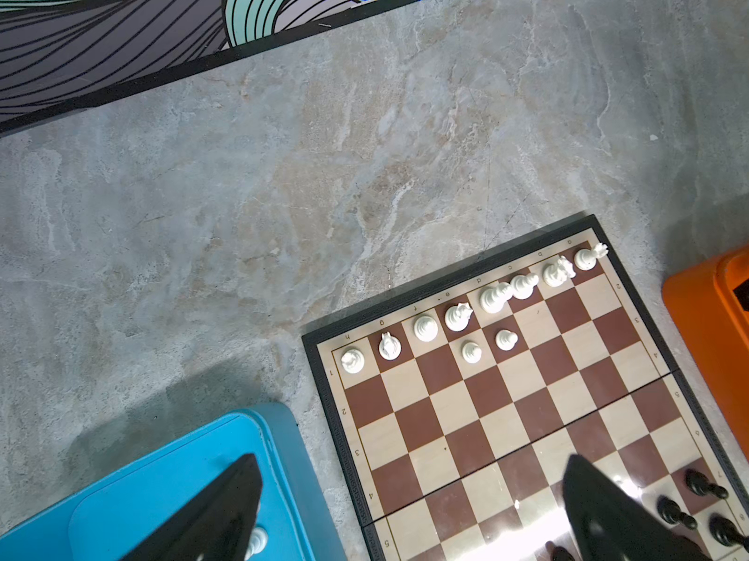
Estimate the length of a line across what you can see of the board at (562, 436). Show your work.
True size ≈ 28.8 cm
Endpoints: (361, 527), (685, 382)
Size in the image = √((685 - 361)² + (527 - 382)²) = 355 px
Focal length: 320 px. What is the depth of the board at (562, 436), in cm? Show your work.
Depth = focal length · true size / size in the image = 320 · 28.8 / 355 = 26.0 cm
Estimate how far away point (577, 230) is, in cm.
29.7
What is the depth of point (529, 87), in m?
0.346
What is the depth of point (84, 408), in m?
0.267
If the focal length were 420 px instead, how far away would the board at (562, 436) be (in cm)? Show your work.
Depth = focal length · true size / size in the image = 420 · 28.8 / 355 = 34.1 cm
